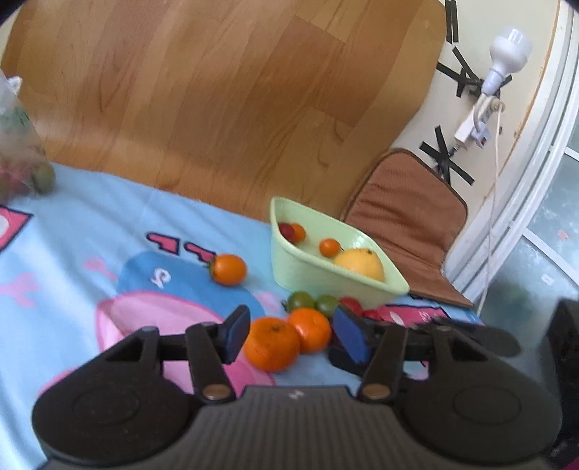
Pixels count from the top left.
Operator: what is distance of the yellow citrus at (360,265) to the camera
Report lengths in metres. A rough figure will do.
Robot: 0.30 metres
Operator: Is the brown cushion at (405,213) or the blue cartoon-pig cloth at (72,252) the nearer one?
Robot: the blue cartoon-pig cloth
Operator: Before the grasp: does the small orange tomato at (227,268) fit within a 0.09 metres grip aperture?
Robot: yes
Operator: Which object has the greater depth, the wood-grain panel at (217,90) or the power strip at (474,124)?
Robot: the power strip
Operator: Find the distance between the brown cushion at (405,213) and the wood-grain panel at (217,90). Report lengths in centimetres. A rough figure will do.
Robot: 44 centimetres
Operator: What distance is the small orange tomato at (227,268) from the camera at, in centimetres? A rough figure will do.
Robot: 24 centimetres
